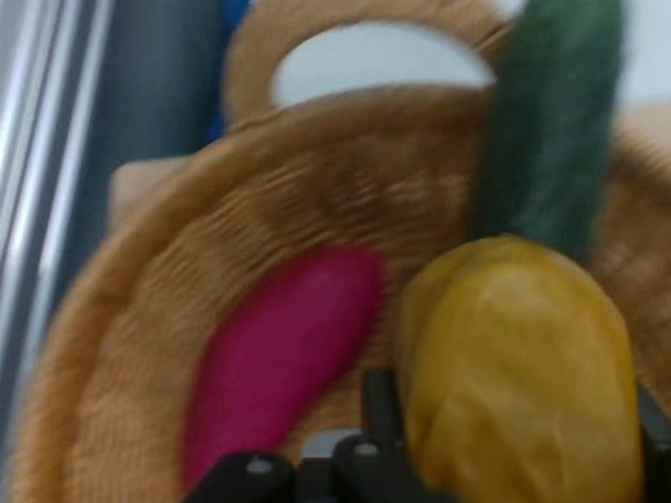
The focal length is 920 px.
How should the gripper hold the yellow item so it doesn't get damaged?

Hold it gently but securely around its sides, without squeezing too hard.

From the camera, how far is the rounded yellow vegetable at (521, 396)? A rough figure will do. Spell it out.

Six inches

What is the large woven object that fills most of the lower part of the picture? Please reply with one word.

Basket

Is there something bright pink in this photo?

Yes, there is a smooth, elongated bright pink object.

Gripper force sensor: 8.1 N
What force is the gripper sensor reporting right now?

The gripper force sensor reads 8.1 N.

